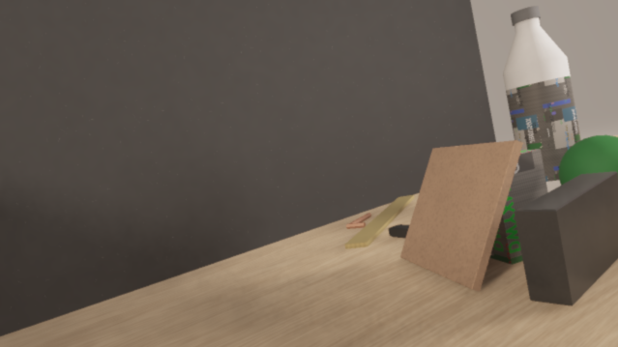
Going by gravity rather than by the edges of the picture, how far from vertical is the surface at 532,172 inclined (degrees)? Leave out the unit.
0
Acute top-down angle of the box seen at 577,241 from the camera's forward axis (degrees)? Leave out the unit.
51
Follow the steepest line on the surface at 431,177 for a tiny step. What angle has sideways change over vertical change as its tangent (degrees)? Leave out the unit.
30
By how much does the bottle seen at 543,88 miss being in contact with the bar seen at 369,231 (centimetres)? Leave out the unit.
15
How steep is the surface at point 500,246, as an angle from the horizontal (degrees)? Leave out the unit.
90
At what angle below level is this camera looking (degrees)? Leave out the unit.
3
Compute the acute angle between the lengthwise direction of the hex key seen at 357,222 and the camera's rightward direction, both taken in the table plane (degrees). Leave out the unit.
57
